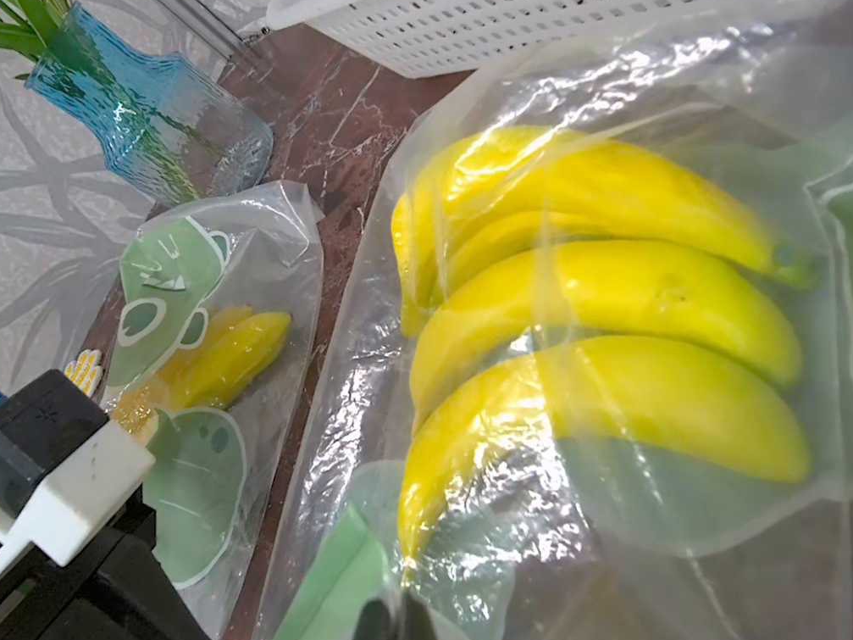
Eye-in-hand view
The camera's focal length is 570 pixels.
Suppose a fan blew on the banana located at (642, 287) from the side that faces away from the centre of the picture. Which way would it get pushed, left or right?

left

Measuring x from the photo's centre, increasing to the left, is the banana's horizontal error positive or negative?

negative

